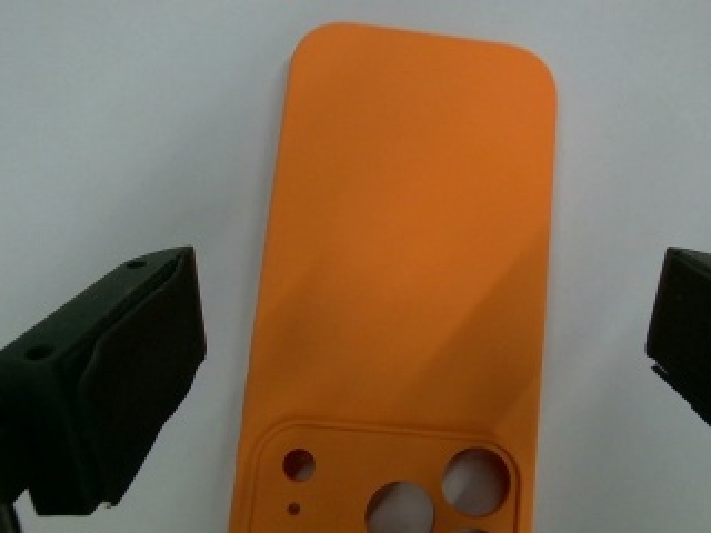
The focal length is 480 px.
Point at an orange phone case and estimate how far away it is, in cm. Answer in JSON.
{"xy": [414, 223], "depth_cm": 12.8}
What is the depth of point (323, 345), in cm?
12.2
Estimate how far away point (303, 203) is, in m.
0.126
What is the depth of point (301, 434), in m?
0.118
